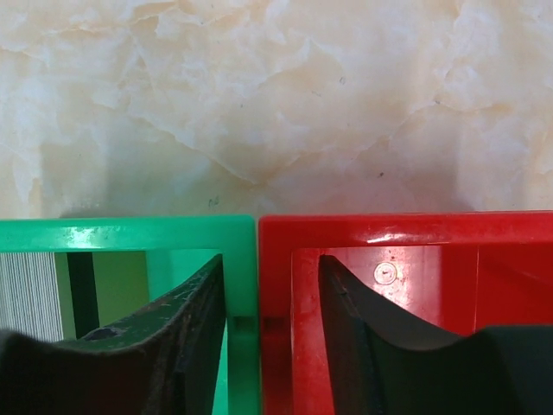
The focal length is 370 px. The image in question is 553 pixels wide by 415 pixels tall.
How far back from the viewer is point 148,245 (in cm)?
12.1

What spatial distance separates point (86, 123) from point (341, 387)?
0.172 metres

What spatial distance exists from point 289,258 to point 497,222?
7.1cm

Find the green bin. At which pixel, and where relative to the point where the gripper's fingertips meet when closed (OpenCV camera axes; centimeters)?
(91, 233), offset (-5.9, -1.3, -2.9)

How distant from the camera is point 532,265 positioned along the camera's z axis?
0.154 meters

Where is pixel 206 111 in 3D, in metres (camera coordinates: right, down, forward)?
(-0.035, -0.048, 0.189)

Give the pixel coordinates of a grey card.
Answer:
[15,294]

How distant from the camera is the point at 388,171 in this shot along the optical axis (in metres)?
0.191

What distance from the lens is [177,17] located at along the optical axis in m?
0.184

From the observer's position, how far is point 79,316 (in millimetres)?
188

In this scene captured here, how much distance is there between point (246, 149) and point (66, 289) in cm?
11.3

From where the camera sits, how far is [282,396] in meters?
0.127

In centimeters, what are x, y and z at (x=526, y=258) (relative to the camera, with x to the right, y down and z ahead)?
(10.8, 2.2, 15.7)

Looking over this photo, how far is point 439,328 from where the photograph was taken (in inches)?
2.93

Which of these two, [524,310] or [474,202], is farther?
[474,202]

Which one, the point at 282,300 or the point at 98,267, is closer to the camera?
the point at 282,300

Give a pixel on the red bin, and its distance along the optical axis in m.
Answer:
[454, 227], 0.123 m

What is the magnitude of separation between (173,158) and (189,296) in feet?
0.359

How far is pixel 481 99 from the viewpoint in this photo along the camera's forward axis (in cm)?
18.6
